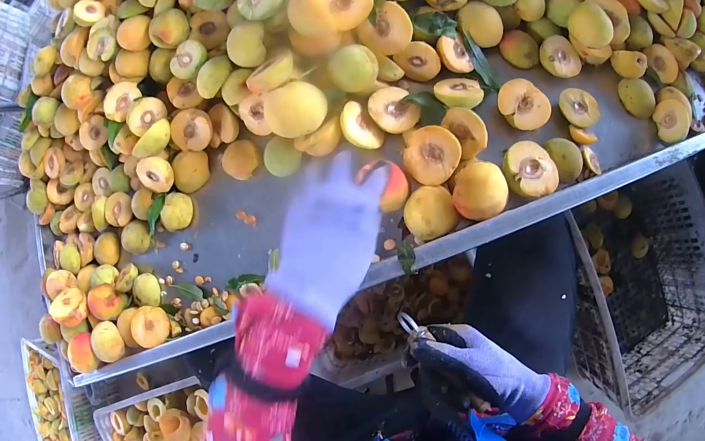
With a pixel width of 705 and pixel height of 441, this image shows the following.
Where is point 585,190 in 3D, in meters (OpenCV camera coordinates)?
(0.265, -0.044, 0.328)

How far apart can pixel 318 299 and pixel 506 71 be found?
39.6 centimetres

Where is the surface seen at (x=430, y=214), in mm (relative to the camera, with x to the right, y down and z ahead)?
(86, -8, 377)

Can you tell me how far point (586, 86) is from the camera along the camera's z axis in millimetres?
390

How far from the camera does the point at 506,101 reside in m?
0.38

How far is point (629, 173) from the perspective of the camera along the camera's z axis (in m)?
0.31

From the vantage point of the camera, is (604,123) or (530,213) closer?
(530,213)

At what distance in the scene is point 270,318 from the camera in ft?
0.80

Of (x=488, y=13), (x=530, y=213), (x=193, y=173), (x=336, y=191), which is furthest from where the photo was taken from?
(x=193, y=173)

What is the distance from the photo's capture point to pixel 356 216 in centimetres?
27.4

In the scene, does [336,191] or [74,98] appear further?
[74,98]

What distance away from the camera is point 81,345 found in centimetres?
41.4

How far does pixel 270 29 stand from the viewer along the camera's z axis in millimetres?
373

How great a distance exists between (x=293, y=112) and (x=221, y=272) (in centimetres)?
24.0

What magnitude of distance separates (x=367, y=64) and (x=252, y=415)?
0.38 metres

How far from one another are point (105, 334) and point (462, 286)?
2.001 ft

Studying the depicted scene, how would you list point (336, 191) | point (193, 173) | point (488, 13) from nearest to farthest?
point (336, 191) < point (488, 13) < point (193, 173)

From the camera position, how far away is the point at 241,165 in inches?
18.04

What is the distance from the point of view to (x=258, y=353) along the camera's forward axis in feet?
0.78

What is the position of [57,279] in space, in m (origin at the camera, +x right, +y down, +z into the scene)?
(-0.509, 0.079, 0.427)

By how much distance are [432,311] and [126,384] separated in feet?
3.50

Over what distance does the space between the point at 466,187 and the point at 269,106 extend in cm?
23.9
